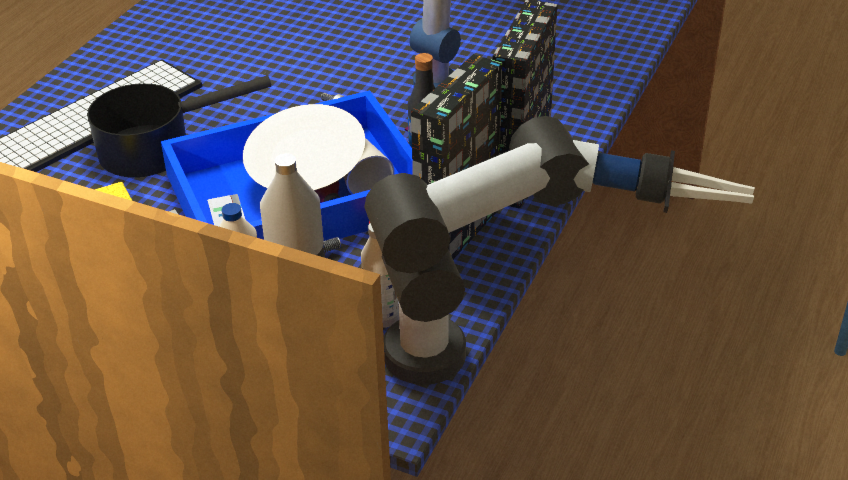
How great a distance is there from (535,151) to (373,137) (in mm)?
556

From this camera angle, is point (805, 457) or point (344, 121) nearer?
point (344, 121)

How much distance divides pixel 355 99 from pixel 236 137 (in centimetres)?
23.3

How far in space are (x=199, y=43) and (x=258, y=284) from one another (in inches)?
50.62

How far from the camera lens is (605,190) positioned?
350.3cm

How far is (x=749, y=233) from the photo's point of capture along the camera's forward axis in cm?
334.8

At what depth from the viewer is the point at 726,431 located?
9.228 feet

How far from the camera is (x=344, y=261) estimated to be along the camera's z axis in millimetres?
2078

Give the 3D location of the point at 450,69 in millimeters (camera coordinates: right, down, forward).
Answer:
(52, -337, 2467)

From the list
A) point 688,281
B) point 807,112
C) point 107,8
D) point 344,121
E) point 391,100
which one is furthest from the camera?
point 107,8

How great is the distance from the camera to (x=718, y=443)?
2786mm

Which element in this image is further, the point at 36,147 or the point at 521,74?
the point at 36,147

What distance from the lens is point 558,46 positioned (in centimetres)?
259.4

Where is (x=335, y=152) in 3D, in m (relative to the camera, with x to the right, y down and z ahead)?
(-0.156, -0.154, 2.191)

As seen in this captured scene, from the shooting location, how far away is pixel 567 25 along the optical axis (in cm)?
265.9

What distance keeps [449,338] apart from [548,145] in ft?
1.070

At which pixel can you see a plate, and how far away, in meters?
(311,141), 2.217 meters

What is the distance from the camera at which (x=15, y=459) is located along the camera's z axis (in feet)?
6.529
